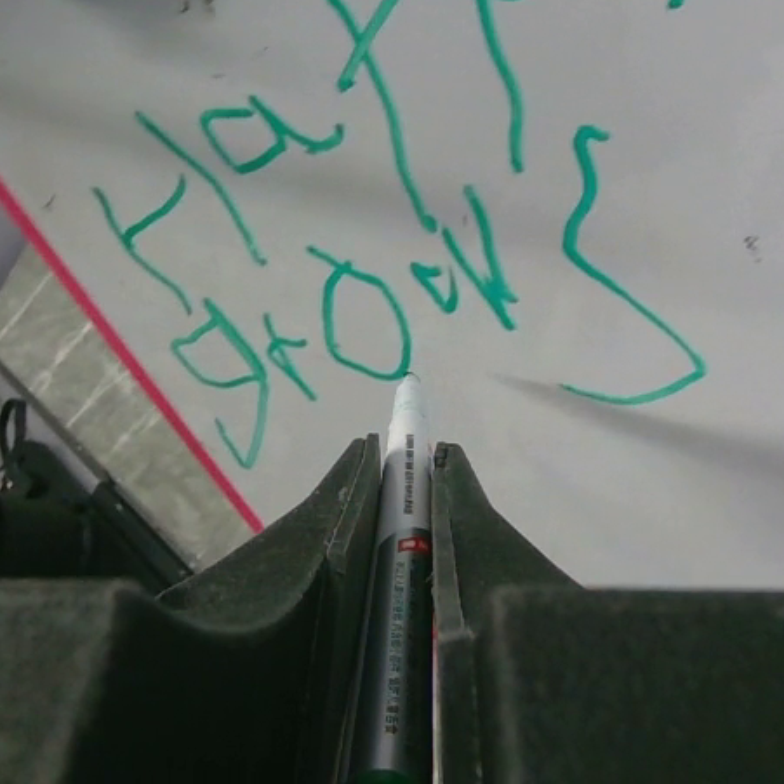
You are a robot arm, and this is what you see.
Q: lateral offset of the whiteboard @ x=724, y=200 from the end effector's fingertips.
=> Right by 6.9 centimetres
Estimate how much forward motion is left before the fingertips come level with the whiteboard @ x=724, y=200.
=> 5.4 centimetres
How far is the marker from the end of the gripper fingers?
=> 7.4 centimetres
